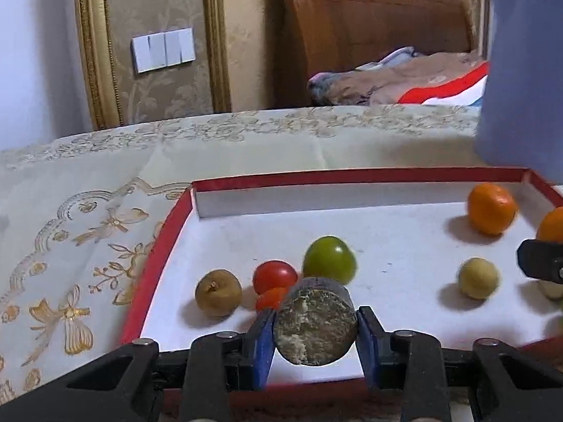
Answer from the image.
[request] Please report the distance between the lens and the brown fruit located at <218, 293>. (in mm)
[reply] 215 millimetres
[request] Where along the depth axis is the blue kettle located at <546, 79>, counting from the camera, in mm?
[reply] 347 millimetres
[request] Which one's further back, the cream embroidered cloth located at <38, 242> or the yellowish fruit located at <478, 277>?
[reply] The cream embroidered cloth
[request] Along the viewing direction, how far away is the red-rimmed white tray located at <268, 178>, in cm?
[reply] 31.4 centimetres
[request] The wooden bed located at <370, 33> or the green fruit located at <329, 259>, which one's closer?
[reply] The green fruit
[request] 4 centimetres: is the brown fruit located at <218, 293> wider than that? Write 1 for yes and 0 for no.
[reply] 0
